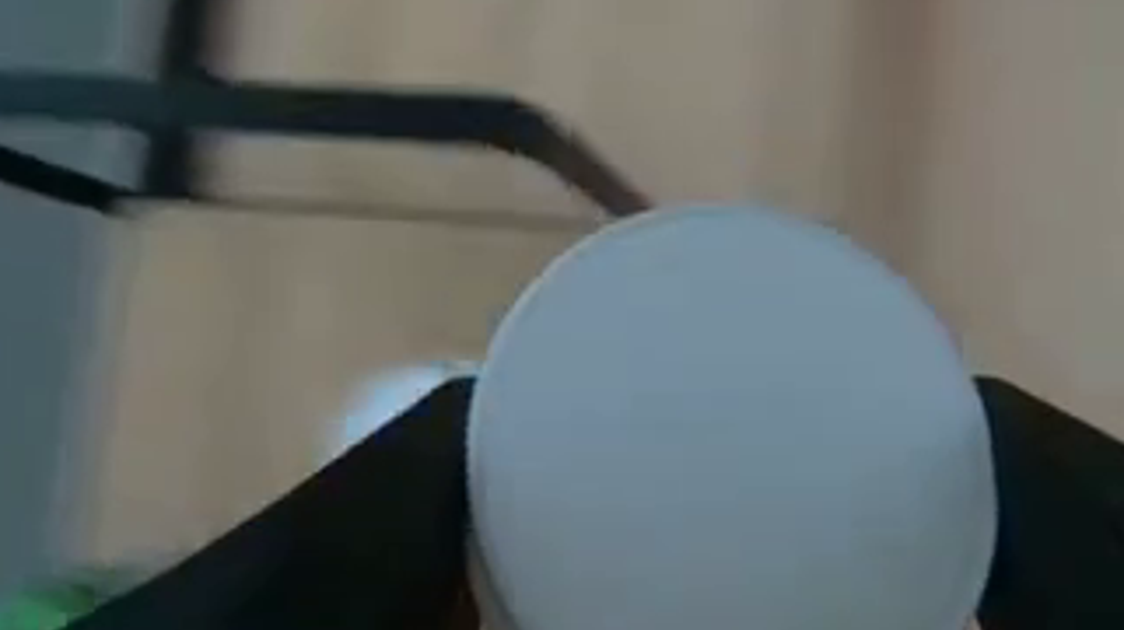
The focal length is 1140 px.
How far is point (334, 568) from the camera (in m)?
0.07
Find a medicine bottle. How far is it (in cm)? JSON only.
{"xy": [726, 523], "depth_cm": 8.8}
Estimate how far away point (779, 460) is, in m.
0.09
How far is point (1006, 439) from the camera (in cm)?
9.3
